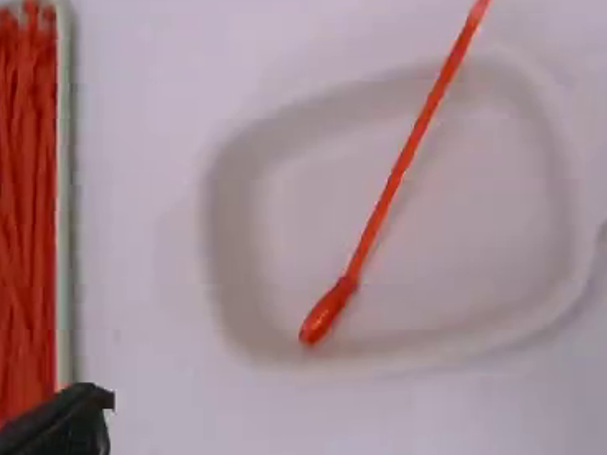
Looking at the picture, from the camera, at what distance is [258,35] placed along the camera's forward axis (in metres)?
0.395

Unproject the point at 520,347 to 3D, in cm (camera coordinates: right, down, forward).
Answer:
(10.3, 5.7, 30.1)

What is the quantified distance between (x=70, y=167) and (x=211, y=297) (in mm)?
164

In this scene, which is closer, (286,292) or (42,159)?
(286,292)

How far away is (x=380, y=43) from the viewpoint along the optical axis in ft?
1.179

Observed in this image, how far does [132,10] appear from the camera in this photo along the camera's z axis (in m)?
0.440

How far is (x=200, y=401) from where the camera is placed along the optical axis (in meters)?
0.369

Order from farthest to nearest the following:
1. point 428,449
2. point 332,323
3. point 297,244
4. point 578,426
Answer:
point 297,244
point 332,323
point 428,449
point 578,426

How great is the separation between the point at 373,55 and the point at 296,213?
0.326 ft

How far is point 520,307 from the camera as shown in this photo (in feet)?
0.985

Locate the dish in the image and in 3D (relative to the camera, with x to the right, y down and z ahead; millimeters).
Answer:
[594, 173], at (127, -23, 269)

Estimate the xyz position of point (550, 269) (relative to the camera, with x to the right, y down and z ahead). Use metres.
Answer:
(0.117, 0.020, 0.299)

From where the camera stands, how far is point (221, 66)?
40.1 centimetres

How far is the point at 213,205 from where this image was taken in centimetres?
35.0

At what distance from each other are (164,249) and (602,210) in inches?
9.71

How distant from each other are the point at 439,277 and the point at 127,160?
212 millimetres

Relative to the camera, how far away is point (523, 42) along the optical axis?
12.76 inches
